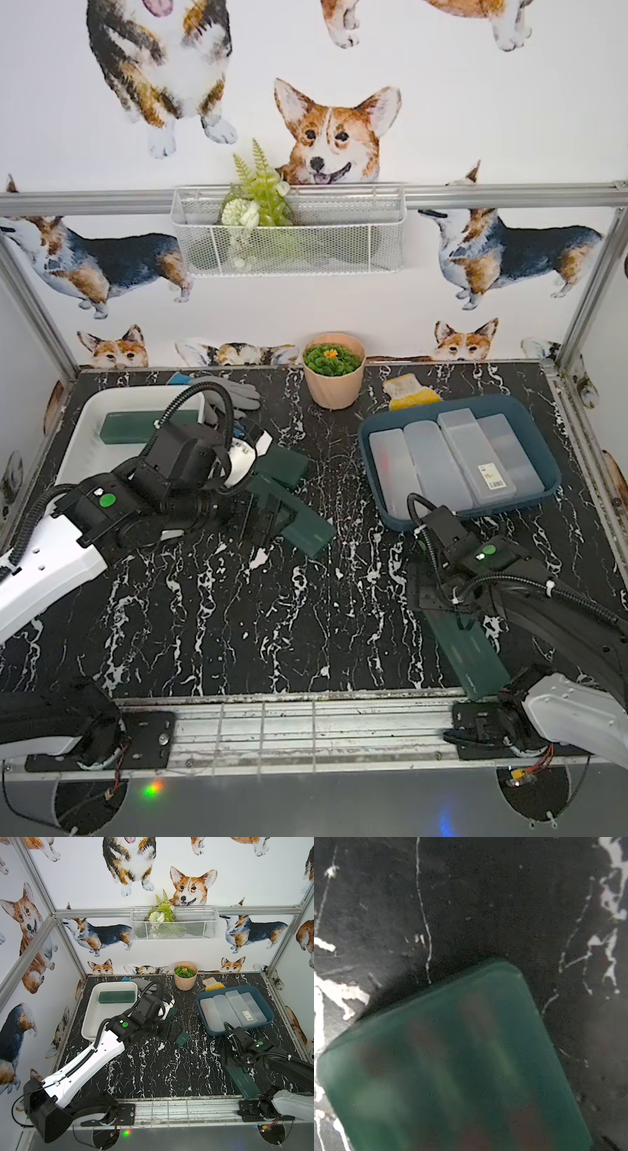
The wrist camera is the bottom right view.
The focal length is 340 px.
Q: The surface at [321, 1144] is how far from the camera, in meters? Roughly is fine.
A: approximately 0.14 m
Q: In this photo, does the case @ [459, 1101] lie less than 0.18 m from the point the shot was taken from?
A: yes
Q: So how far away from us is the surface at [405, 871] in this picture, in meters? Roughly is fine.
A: approximately 0.11 m
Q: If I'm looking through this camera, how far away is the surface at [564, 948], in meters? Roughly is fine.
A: approximately 0.12 m
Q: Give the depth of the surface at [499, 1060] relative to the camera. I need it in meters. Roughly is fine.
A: approximately 0.10 m
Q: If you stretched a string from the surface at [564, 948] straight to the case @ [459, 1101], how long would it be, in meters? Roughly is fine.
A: approximately 0.06 m
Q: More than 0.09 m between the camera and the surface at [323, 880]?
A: yes
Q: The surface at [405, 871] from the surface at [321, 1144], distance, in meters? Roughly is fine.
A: approximately 0.11 m
